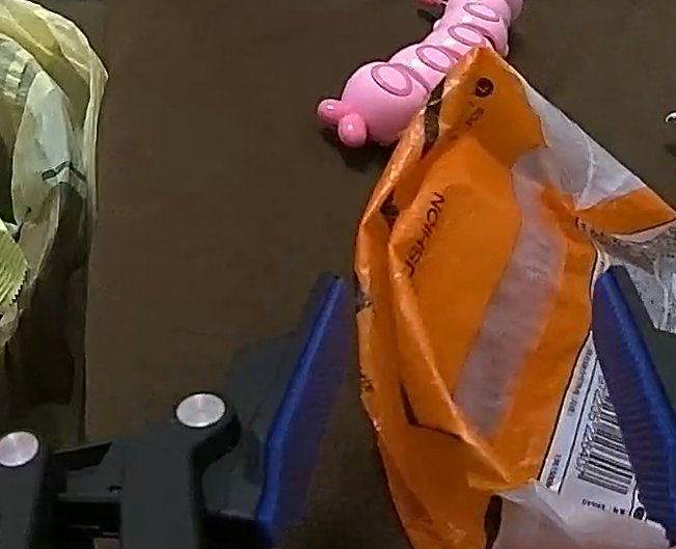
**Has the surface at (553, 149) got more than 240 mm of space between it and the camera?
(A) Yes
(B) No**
B

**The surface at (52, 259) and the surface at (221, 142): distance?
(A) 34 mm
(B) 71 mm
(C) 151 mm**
B

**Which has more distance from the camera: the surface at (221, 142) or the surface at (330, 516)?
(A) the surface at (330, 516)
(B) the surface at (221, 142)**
B

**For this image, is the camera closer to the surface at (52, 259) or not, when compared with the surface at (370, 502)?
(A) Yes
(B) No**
B

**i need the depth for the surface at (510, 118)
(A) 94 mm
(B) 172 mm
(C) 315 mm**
B

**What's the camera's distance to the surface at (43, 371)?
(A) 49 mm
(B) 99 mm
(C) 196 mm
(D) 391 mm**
C

